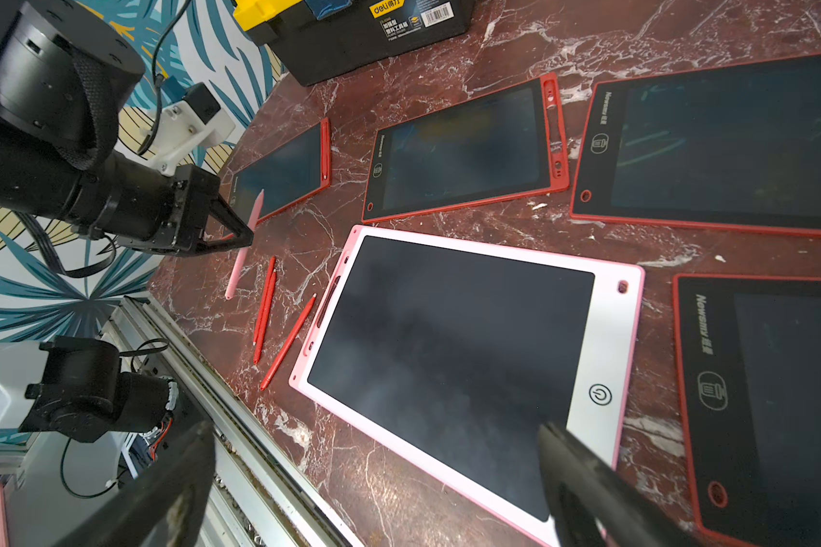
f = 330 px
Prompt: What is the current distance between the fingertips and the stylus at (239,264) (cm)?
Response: 38.7 cm

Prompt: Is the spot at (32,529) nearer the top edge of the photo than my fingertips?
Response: no

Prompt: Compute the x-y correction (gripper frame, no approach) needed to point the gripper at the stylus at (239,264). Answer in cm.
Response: 18.3 cm left / 12.0 cm down

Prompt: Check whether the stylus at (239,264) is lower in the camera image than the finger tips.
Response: no

